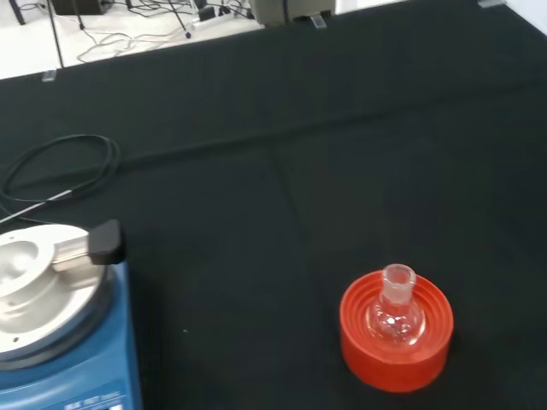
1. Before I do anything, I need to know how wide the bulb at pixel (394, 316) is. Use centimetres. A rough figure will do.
Close to 4 centimetres.
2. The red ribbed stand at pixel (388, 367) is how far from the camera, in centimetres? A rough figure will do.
Looks like 42 centimetres.
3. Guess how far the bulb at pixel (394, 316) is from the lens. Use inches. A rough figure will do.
Roughly 17 inches from the viewpoint.
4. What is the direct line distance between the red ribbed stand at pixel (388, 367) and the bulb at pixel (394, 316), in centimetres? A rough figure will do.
4 centimetres or so.
